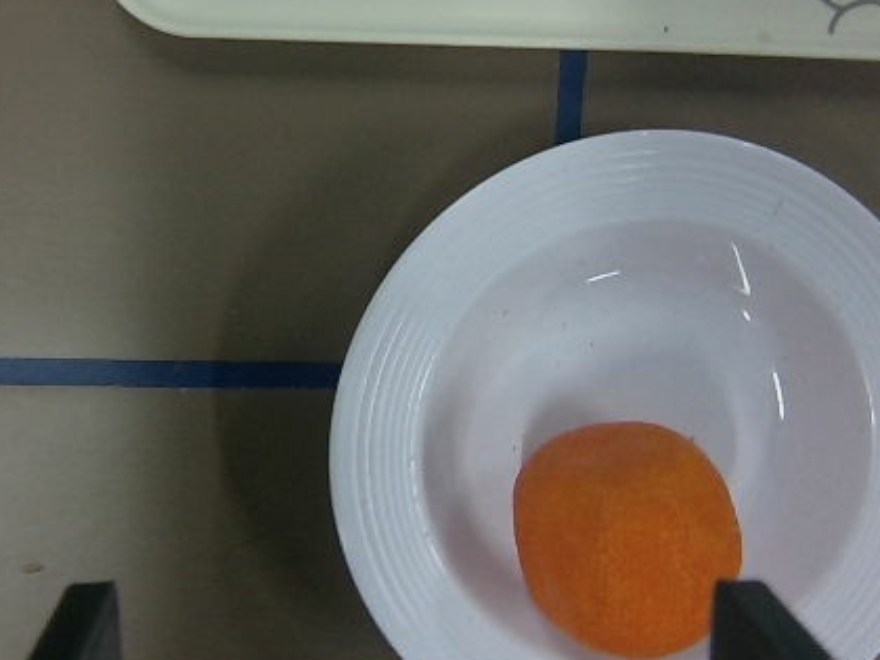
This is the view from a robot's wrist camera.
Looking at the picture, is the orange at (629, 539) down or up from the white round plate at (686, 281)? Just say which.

down

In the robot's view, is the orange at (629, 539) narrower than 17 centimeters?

yep

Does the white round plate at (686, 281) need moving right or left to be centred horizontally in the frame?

left

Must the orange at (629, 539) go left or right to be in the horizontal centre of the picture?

left

